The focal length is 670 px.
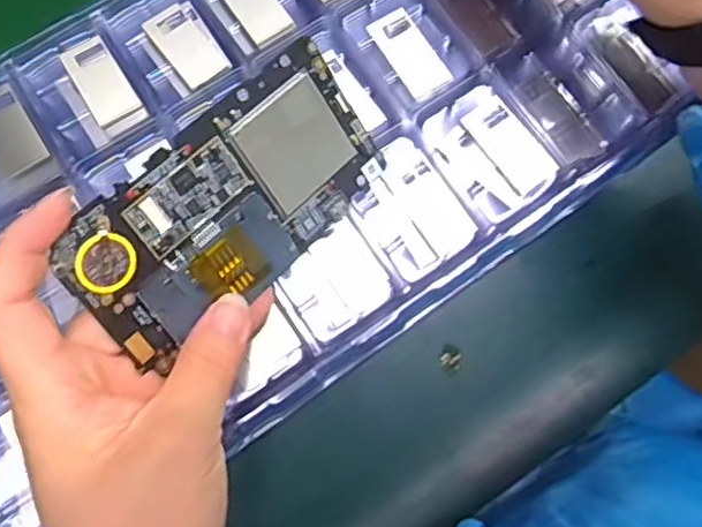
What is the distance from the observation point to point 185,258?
9.30 inches

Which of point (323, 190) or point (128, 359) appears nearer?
point (128, 359)

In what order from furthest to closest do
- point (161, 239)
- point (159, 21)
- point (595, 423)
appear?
point (595, 423) → point (159, 21) → point (161, 239)

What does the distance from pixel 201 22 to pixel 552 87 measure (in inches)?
6.79

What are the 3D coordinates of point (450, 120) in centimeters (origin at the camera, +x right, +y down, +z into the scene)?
(4.6, -6.8, 31.3)

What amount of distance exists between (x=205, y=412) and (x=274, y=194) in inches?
3.22

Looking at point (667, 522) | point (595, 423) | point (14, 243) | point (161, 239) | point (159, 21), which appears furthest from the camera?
point (595, 423)

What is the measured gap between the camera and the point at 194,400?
0.217 meters

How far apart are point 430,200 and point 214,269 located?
4.35 inches

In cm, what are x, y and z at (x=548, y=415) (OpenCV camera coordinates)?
(10.5, 7.9, 39.4)

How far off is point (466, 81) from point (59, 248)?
20.0cm

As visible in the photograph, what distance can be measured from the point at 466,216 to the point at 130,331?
0.153 metres

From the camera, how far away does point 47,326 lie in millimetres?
209

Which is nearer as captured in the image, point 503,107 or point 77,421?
point 77,421

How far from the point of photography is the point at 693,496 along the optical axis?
269 mm

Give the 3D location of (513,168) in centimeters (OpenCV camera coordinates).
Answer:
(7.3, -4.5, 31.1)

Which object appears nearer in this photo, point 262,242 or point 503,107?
point 262,242

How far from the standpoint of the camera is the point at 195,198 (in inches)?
9.28

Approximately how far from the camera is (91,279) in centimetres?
21.9

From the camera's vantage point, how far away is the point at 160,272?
0.765 ft

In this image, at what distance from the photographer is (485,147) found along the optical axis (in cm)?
31.2

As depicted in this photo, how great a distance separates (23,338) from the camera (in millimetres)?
202

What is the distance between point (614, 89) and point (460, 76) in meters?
0.072
